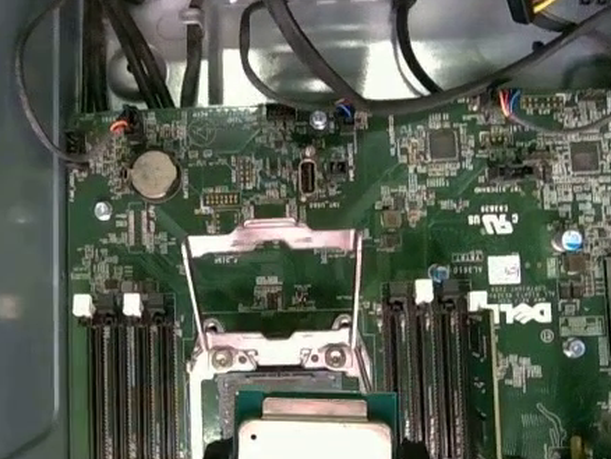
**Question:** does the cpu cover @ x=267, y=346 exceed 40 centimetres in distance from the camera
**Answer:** No

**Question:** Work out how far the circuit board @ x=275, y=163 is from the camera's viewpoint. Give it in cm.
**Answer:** 23.8

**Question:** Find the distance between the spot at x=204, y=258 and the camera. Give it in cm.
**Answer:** 23.3

